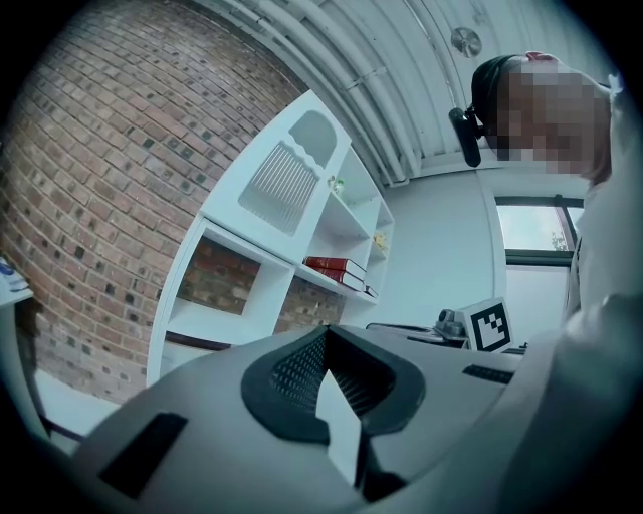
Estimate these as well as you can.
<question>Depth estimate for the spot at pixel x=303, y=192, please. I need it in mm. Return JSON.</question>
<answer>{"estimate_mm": 461}</answer>
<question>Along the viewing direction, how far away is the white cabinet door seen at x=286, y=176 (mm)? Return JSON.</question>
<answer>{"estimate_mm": 415}</answer>
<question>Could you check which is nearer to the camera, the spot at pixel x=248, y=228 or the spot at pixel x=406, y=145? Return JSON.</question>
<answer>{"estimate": "spot at pixel x=248, y=228"}</answer>
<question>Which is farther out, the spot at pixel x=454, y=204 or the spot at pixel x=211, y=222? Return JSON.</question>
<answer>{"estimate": "spot at pixel x=454, y=204"}</answer>
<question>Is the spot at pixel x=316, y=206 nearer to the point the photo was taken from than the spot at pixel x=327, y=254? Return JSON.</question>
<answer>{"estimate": true}</answer>
